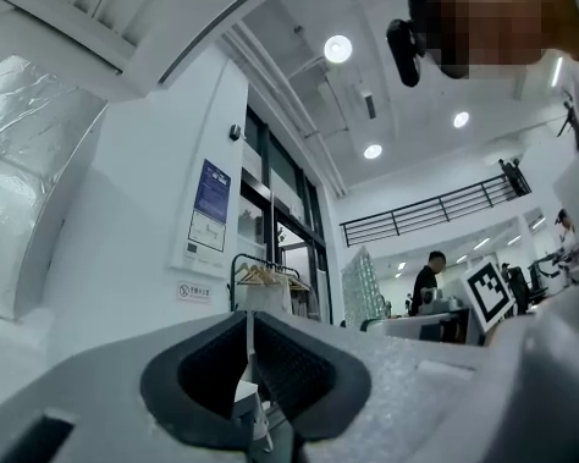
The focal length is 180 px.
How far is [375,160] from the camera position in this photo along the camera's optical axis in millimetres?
5567

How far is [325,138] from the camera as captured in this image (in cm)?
473.2

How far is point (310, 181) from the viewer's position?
5361 millimetres

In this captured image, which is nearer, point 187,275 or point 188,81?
point 187,275

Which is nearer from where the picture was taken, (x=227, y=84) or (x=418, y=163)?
(x=227, y=84)

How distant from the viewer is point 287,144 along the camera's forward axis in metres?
3.940

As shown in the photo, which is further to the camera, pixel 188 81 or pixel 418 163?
pixel 418 163

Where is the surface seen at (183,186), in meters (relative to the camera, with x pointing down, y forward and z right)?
(-0.300, 1.056, -0.684)

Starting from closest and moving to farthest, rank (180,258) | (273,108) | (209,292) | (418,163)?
(180,258), (209,292), (273,108), (418,163)

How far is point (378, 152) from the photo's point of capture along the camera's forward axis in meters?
5.208

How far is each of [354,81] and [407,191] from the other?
376.5 centimetres

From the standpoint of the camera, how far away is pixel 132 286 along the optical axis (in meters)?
0.653

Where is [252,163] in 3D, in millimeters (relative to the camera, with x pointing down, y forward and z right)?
(-1059, 2685, -549)

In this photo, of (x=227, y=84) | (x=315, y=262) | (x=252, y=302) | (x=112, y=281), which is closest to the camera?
(x=112, y=281)

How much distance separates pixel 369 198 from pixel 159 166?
20.684 feet

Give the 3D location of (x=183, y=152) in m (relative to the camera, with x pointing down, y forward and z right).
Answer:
(-0.570, 1.095, -0.729)

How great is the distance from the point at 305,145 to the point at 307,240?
7.418 feet

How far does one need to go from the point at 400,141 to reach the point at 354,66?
2.750 meters

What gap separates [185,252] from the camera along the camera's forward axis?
0.937m

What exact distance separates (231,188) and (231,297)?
2.862 ft

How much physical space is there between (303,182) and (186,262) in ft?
13.630

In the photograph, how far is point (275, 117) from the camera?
3.272 m

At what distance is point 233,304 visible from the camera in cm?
119.2
